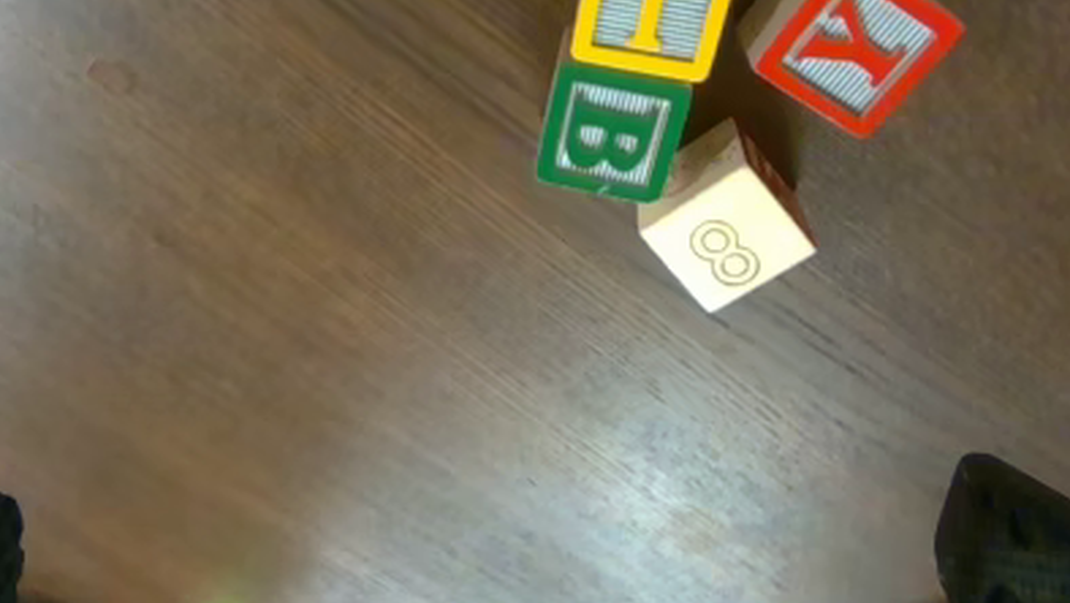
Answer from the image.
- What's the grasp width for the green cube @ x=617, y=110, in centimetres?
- 3.0 cm
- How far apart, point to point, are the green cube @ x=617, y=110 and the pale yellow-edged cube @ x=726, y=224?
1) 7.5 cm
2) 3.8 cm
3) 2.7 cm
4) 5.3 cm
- 2)
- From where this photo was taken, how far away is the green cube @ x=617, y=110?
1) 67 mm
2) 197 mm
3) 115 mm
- 2)
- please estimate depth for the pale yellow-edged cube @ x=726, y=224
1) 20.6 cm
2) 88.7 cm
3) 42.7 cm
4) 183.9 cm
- 1)
